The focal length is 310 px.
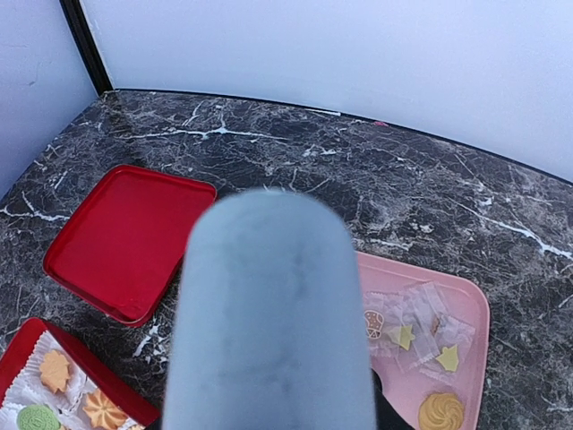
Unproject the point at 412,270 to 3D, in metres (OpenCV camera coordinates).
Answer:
(0.129, 0.053, 0.272)

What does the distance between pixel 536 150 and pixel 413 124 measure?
0.705 feet

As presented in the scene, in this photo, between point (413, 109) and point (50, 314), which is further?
point (413, 109)

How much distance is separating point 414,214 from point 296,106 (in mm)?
275

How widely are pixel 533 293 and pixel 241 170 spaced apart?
0.38 metres

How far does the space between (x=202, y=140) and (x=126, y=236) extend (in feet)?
0.58

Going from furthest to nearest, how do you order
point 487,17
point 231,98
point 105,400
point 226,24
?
1. point 231,98
2. point 226,24
3. point 487,17
4. point 105,400

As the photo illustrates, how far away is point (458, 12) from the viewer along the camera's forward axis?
0.28 metres

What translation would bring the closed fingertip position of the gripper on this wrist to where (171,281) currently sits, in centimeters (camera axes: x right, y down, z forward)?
(-10.8, 1.5, 19.9)

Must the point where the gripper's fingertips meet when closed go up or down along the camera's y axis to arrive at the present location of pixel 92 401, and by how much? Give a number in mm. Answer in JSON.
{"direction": "down", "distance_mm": 110}

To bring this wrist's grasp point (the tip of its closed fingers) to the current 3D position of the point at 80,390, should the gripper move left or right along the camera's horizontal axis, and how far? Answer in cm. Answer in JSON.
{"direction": "left", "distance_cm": 18.2}

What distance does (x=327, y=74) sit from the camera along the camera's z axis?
426mm

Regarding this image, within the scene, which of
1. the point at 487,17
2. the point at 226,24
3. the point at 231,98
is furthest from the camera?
the point at 231,98

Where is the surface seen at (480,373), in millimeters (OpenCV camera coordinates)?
(177, 138, 204)

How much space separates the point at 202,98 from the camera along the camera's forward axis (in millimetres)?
496

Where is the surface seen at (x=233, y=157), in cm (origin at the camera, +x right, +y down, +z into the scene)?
(-5.9, -7.7, 39.8)

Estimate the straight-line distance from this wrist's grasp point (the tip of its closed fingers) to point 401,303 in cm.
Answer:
20.1

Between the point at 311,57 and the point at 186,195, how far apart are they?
0.27 m

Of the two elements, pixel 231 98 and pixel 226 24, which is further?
pixel 231 98

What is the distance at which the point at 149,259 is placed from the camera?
30.8 cm

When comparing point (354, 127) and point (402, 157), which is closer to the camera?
point (402, 157)

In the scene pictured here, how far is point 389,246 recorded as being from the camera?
30.3 cm

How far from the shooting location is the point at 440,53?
0.33 metres

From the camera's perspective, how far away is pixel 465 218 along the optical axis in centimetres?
31.6

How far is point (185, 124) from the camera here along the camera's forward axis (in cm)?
45.4

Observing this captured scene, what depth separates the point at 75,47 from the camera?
0.49 metres

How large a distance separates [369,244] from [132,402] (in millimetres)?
265
